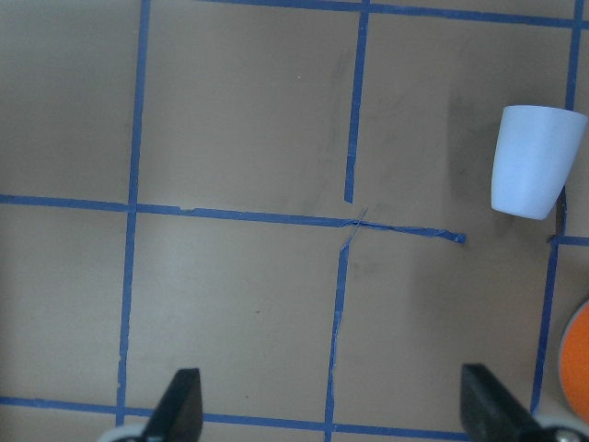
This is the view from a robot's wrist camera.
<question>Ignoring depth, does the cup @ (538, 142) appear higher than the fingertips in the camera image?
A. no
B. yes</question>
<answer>B.</answer>
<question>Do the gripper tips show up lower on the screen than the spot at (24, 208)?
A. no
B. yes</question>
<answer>B.</answer>
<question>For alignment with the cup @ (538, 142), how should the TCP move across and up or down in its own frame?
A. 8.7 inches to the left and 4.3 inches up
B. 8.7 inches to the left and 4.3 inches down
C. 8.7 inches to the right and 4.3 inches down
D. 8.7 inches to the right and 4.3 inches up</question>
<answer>D.</answer>
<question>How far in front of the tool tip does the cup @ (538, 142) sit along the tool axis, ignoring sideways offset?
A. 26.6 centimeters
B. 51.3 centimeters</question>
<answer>A.</answer>
